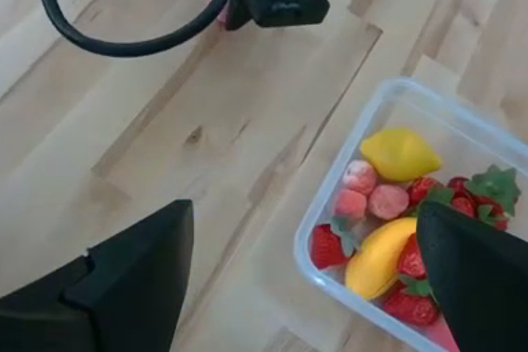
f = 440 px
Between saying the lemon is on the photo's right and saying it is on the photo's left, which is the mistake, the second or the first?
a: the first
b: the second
b: the second
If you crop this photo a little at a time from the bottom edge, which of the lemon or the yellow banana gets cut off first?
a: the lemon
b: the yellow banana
b: the yellow banana
